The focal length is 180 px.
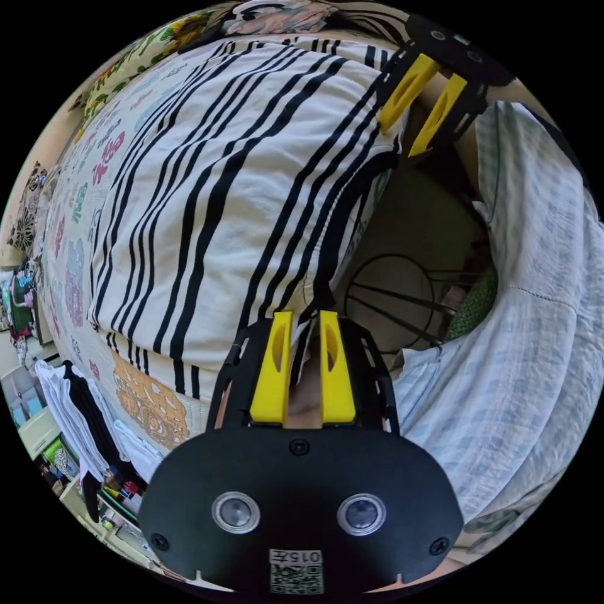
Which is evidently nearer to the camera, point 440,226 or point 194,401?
point 194,401

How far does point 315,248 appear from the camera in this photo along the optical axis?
136 mm

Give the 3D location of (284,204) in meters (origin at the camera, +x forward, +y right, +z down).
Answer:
(0.118, -0.015, -0.077)

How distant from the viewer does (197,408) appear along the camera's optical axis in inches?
6.09

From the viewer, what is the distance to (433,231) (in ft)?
1.873

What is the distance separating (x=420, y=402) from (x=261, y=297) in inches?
6.16

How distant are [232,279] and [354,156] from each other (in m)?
0.144

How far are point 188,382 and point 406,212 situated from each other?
817 mm

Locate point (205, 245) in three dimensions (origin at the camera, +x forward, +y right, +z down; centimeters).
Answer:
(11.9, -7.7, -4.8)

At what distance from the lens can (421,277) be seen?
58.9cm

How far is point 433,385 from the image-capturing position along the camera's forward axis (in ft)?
0.378

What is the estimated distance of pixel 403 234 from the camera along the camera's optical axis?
1.918ft

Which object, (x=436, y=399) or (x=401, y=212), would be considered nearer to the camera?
(x=436, y=399)

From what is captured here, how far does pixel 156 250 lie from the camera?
119 mm

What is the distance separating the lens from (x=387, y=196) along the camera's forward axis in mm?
582

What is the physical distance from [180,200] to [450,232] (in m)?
0.891

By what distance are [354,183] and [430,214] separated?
2.347 feet

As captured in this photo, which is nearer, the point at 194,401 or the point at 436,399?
the point at 436,399

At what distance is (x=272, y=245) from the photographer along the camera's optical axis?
12.6cm

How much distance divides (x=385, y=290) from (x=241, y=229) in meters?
0.602

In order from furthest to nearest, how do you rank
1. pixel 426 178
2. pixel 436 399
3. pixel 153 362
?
pixel 426 178
pixel 153 362
pixel 436 399

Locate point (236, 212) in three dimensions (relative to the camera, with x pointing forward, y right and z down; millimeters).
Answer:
(115, -51, -71)

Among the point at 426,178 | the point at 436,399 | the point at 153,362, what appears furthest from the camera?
the point at 426,178
